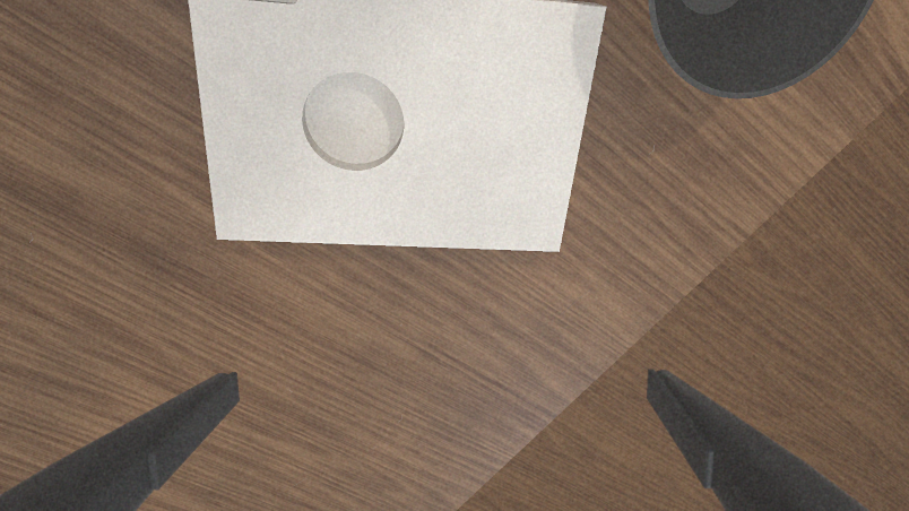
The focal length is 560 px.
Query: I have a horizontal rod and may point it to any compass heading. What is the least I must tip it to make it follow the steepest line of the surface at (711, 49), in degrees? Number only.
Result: 56
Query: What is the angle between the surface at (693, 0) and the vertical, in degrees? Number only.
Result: 90
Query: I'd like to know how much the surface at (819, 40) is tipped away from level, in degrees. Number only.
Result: 61
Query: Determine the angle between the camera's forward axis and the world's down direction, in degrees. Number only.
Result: 30
